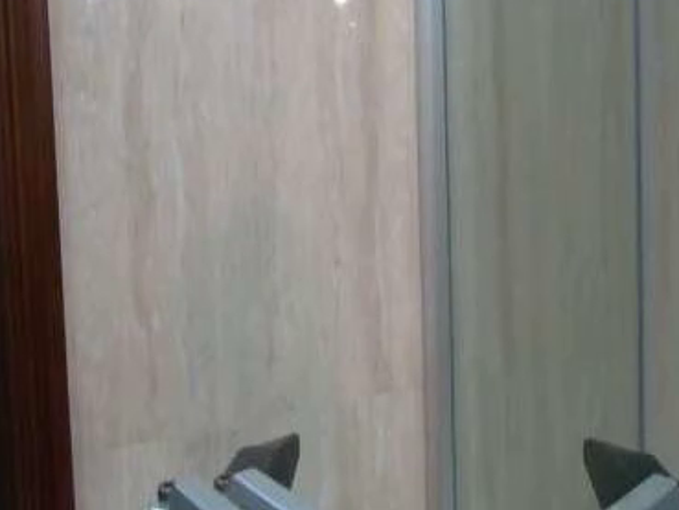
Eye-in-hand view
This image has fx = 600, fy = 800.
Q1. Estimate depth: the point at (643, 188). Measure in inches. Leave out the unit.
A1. 23.7

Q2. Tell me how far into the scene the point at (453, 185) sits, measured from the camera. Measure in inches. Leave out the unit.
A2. 36.3

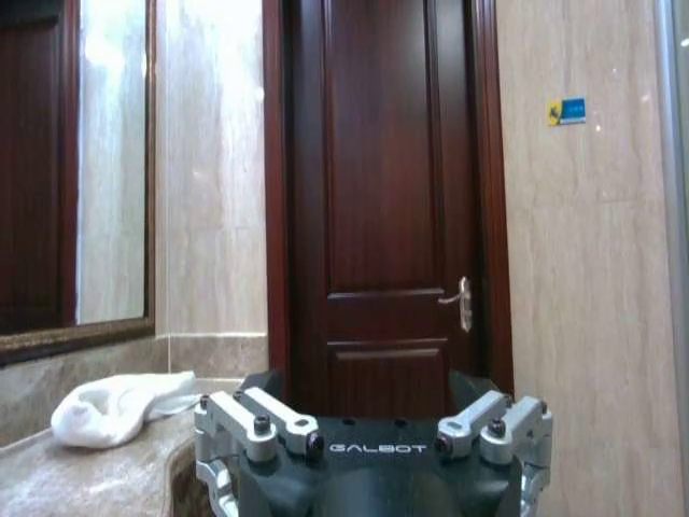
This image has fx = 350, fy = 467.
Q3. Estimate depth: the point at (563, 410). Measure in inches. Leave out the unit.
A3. 44.7

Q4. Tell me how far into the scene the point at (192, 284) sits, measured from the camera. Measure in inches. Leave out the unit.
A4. 51.3

